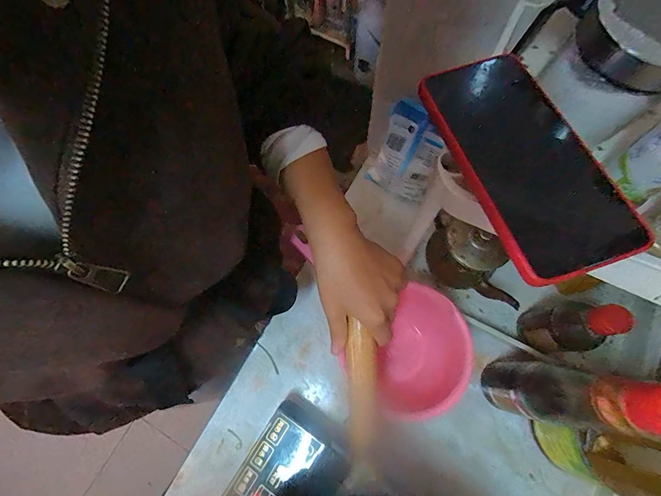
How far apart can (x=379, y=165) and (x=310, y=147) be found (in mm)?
243

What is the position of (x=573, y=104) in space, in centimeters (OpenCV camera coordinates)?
(18.0, -10.6, 23.9)

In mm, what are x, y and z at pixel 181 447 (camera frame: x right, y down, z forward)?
(-492, 659, 1058)

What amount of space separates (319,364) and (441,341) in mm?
174

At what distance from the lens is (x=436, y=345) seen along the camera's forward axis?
41.3 centimetres

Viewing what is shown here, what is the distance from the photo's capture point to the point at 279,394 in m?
0.451

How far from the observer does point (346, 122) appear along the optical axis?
52.5 centimetres

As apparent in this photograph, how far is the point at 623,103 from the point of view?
212 mm

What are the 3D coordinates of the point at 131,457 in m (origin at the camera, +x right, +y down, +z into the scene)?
(-0.659, 0.693, 1.061)

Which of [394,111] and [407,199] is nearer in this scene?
[394,111]

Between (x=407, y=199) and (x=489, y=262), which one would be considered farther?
(x=407, y=199)

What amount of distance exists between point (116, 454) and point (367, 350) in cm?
121.0

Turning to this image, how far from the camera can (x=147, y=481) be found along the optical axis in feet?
3.409

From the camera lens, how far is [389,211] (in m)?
0.556

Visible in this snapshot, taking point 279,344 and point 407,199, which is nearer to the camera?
point 279,344

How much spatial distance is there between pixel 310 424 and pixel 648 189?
1.292 ft

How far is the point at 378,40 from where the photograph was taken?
402 mm

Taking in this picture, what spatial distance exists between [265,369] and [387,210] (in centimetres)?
32.2

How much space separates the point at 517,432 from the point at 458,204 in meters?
0.374

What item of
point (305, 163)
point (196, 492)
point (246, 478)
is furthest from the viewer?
point (196, 492)

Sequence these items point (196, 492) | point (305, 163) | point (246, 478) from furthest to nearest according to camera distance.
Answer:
1. point (196, 492)
2. point (246, 478)
3. point (305, 163)

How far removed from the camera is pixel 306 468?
374 mm

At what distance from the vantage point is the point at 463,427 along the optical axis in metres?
0.420
